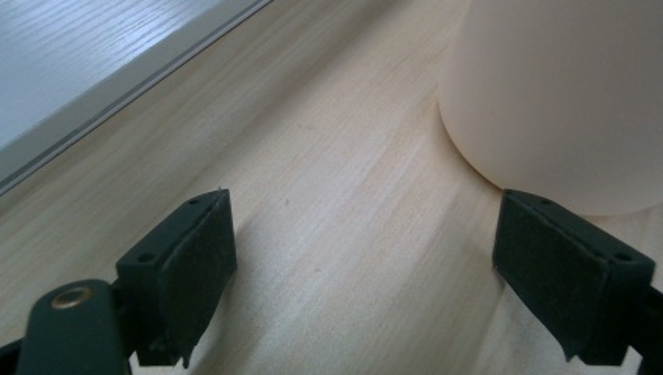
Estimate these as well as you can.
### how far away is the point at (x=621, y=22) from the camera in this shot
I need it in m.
0.061

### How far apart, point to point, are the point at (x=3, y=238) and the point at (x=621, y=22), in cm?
16.5

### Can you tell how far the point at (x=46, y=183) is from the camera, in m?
0.112

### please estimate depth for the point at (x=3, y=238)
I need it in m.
0.103

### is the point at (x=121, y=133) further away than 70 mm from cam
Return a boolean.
true

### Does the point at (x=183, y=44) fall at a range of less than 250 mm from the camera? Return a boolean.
true

